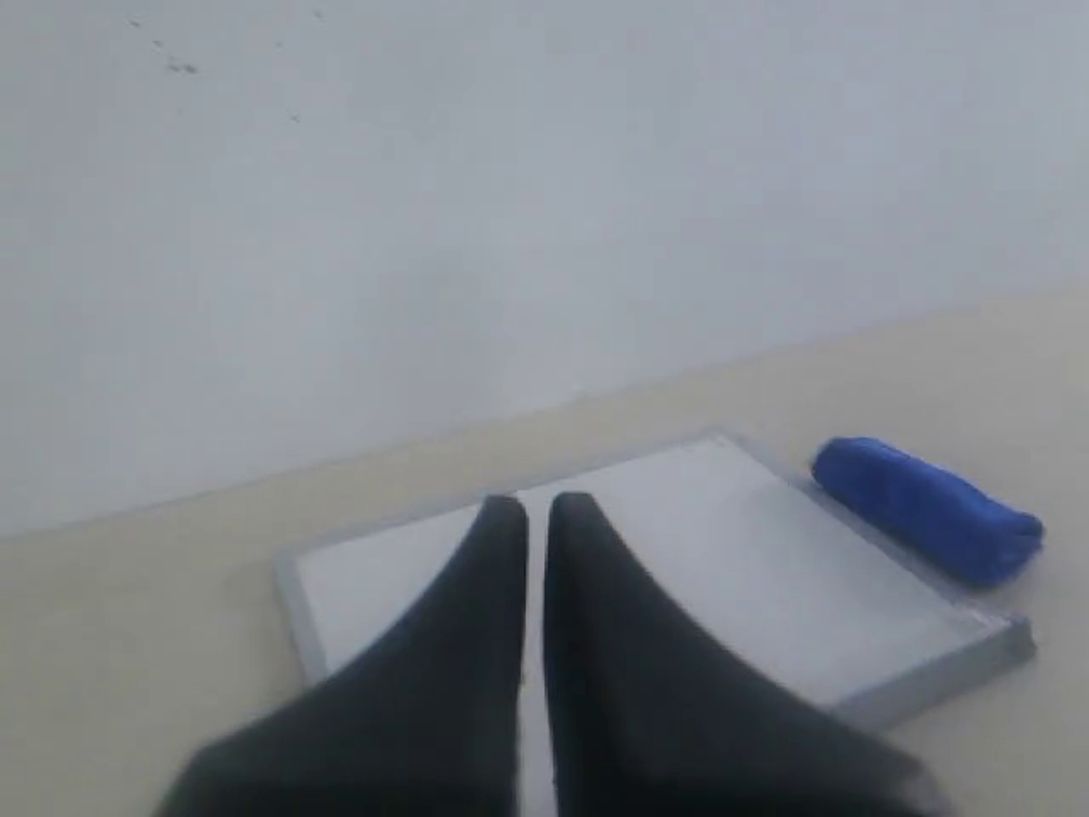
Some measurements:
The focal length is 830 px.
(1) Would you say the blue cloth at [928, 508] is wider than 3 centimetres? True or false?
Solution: true
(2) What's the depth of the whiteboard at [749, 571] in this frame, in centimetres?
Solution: 57.5 centimetres
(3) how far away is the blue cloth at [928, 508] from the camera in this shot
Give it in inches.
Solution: 23.1 inches
